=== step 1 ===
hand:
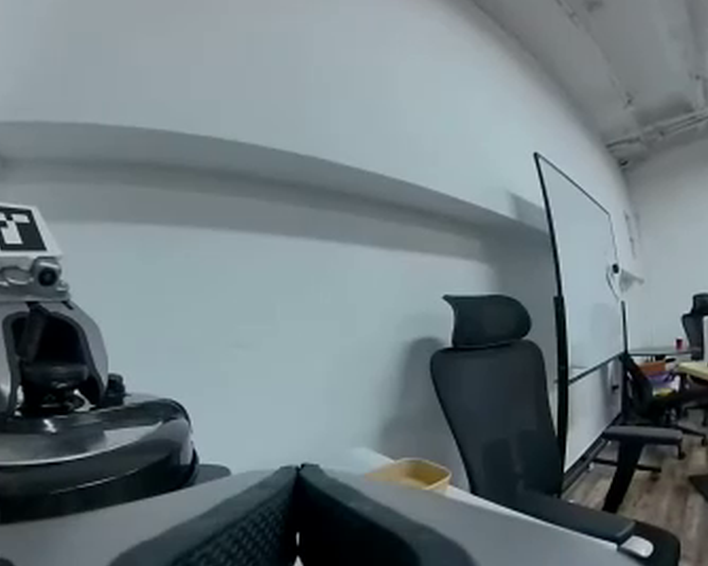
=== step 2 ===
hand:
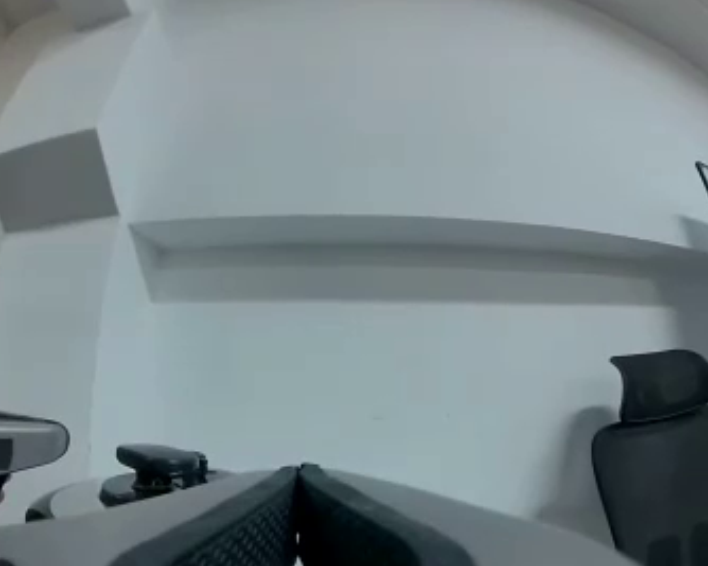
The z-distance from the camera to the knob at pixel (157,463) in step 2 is 22.7 centimeters.
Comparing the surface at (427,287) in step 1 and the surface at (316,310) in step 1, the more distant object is the surface at (427,287) in step 1.
